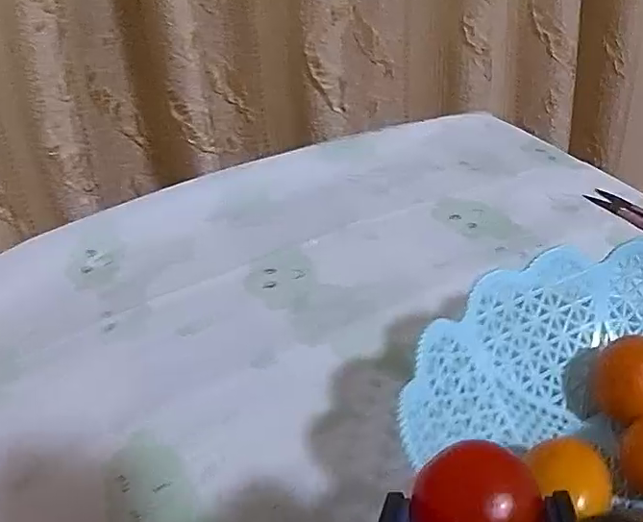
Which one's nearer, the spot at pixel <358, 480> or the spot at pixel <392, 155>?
the spot at pixel <358, 480>
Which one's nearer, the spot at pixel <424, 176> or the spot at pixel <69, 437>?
the spot at pixel <69, 437>
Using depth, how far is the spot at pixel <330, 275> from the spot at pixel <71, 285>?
about 19 cm
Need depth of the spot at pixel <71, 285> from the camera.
about 39 cm
